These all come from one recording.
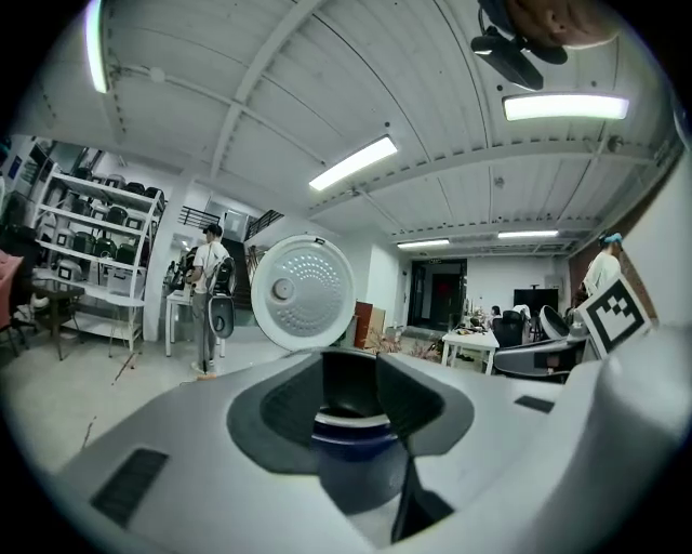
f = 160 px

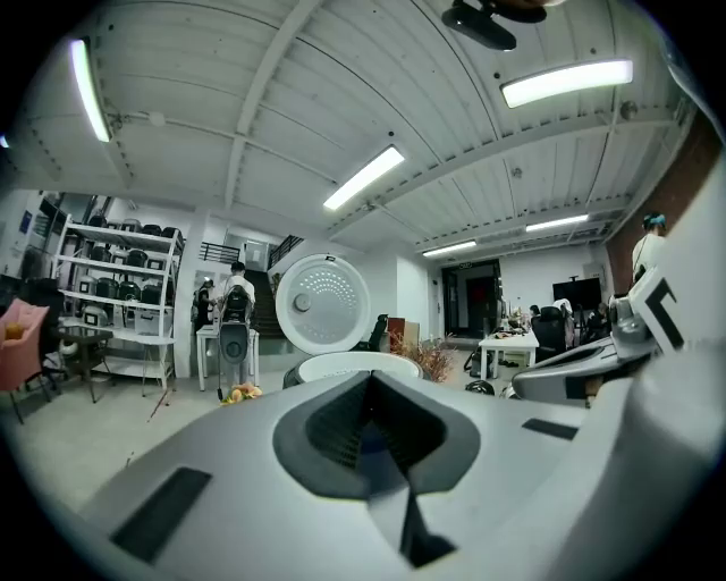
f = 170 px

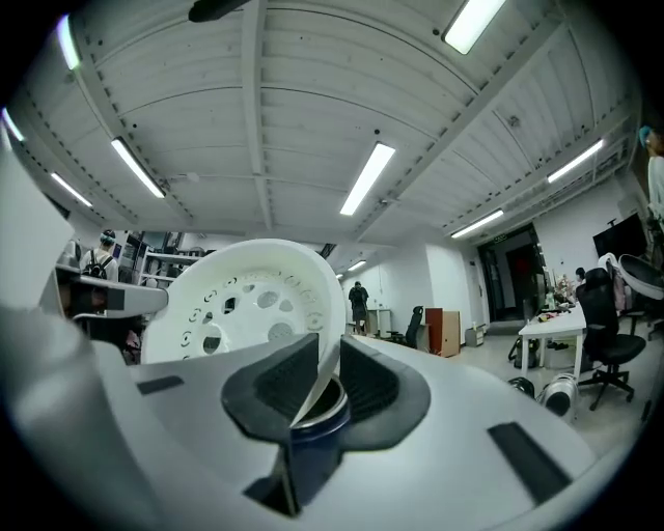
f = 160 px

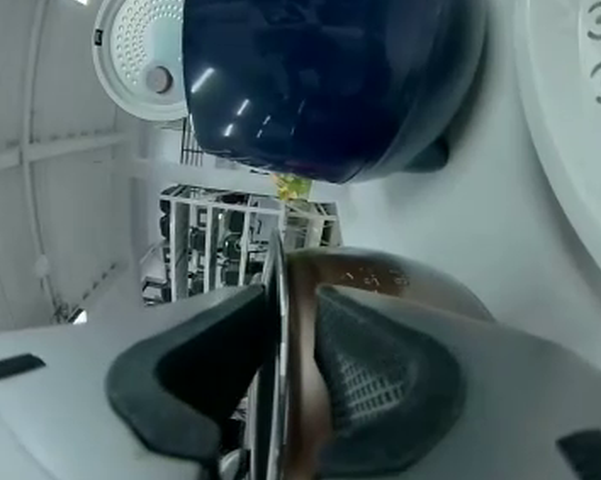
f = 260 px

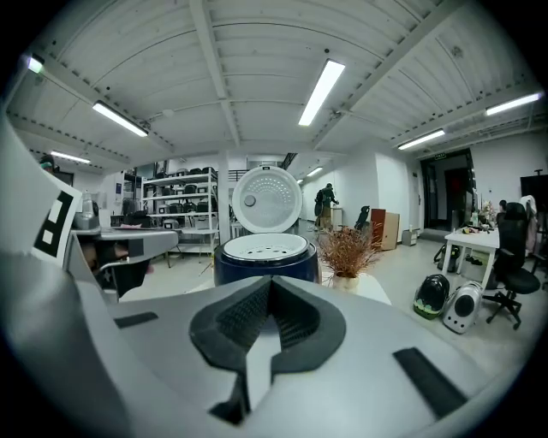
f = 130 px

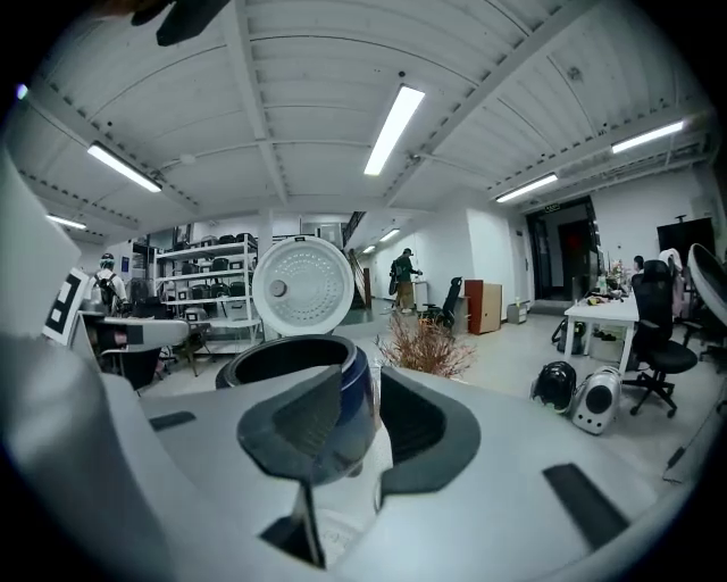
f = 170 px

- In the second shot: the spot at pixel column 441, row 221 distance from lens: 10.1 feet
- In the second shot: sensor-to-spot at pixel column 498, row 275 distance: 13.6 feet
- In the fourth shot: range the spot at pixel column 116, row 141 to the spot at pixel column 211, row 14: 10.8 feet
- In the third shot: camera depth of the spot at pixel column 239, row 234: 10.5 feet
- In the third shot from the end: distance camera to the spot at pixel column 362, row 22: 0.3 feet
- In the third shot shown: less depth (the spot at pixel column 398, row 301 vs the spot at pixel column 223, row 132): the spot at pixel column 223, row 132
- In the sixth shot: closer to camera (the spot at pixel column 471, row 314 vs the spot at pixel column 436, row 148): the spot at pixel column 436, row 148
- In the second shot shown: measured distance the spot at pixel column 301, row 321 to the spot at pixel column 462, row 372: 10.6 feet
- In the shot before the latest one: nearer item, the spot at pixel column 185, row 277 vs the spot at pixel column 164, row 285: the spot at pixel column 164, row 285
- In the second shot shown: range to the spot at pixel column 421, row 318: 13.7 feet
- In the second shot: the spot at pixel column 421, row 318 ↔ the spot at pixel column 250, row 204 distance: 14.5 feet
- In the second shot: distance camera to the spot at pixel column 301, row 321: 1.3 feet
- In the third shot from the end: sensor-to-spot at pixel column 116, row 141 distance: 8.0 feet
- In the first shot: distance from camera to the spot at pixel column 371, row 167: 6.6 feet
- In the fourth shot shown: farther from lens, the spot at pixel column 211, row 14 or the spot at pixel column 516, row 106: the spot at pixel column 516, row 106
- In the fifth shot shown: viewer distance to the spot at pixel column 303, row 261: 0.8 feet
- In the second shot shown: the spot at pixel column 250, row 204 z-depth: 8.2 feet
